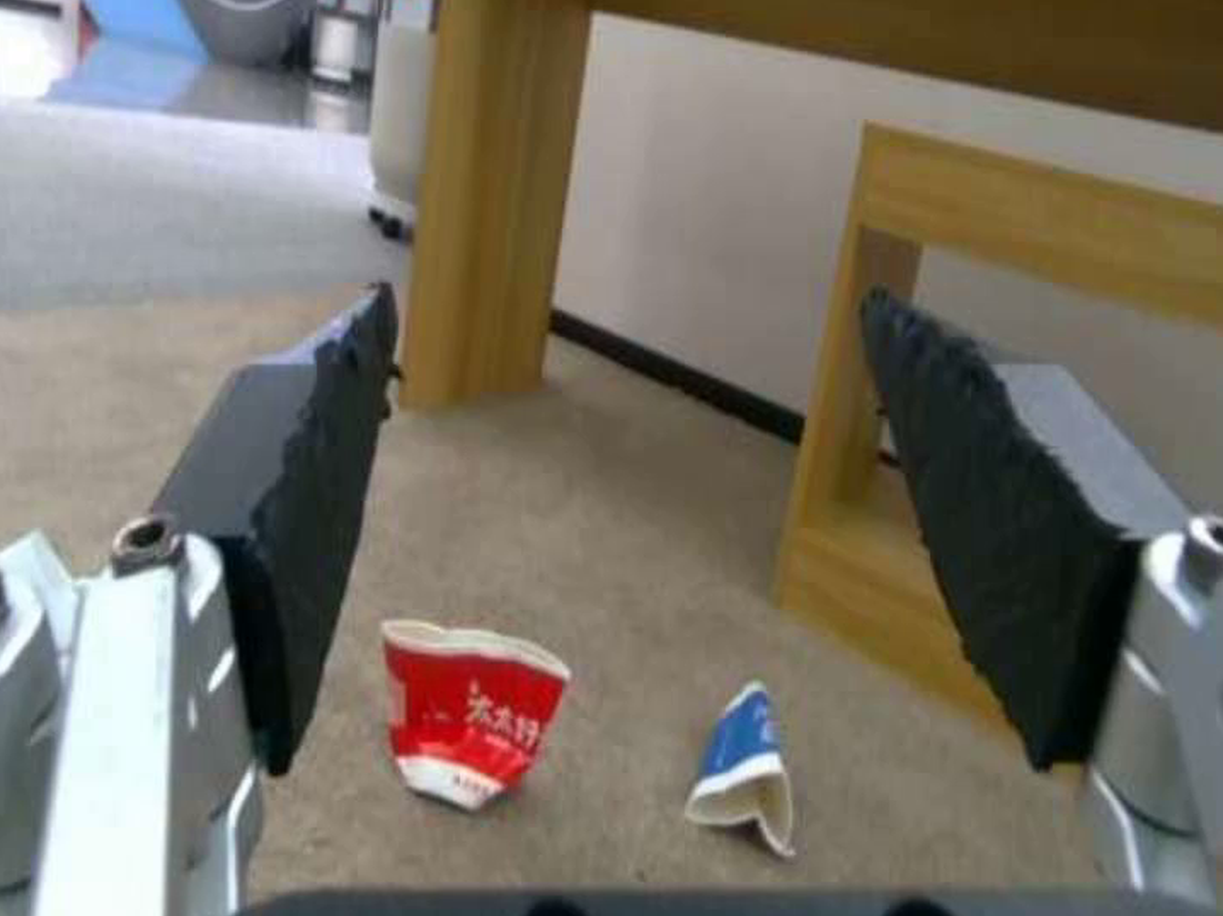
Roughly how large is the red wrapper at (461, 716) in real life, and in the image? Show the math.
True span ≈ 13.2 cm
Endpoints: (392, 699), (544, 737)
Apparent span = √((544 − 392)² + (737 − 699)²) = 157 px
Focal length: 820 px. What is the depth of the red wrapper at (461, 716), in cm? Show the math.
Depth = focal length × true span / apparent span = 820 × 13.2 / 157 = 68.9 cm
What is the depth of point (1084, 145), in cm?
139.4
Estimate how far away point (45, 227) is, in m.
1.817
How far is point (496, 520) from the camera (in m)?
1.132
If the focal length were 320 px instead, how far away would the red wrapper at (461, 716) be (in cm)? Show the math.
Depth = focal length × true span / apparent span = 320 × 13.2 / 157 = 26.9 cm
